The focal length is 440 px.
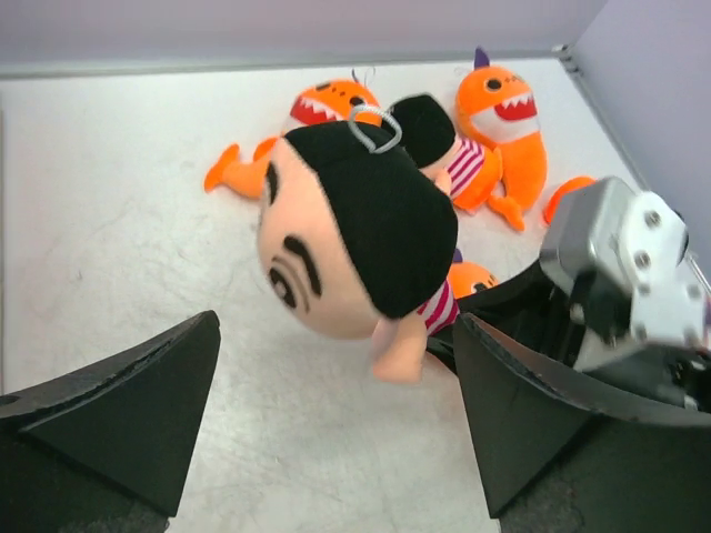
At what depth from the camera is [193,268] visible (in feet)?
1.587

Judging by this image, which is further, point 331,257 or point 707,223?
point 707,223

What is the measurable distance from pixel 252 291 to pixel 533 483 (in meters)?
0.430

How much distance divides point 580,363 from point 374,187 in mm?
123

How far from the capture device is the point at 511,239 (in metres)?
0.600

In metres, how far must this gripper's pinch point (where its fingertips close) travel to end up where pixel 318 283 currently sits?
0.037

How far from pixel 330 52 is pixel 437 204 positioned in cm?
58.8

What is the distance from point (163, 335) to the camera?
119mm

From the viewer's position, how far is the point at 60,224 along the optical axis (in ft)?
1.541

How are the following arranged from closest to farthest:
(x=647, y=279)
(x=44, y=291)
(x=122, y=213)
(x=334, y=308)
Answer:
(x=647, y=279) < (x=334, y=308) < (x=44, y=291) < (x=122, y=213)

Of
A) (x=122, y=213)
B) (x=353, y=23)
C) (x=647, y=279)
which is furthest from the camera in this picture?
(x=353, y=23)

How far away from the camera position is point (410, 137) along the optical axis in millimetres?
531

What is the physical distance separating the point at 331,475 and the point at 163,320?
9.17 inches

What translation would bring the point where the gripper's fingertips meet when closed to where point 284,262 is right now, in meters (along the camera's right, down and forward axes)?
(-0.024, -0.021, 0.039)

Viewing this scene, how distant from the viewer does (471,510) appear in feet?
1.455

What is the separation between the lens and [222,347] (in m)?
0.456

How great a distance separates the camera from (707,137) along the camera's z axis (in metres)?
0.665

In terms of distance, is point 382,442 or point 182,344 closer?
point 182,344

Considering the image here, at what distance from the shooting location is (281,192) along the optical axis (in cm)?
19.3

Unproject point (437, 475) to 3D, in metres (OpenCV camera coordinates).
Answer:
(0.087, 0.212, 0.450)

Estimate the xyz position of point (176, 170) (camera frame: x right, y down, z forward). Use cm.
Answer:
(-21.6, -12.3, 52.9)

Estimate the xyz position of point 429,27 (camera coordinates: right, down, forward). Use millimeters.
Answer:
(123, -396, 702)

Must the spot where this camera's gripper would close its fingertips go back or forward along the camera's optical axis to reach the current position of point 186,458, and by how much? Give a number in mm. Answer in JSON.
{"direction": "back", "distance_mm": 29}

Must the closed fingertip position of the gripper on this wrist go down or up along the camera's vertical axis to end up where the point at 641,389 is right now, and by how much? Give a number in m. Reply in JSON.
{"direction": "down", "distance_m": 0.038}

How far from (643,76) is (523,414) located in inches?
34.32

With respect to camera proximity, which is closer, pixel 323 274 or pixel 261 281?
pixel 323 274

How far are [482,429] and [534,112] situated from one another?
0.582m
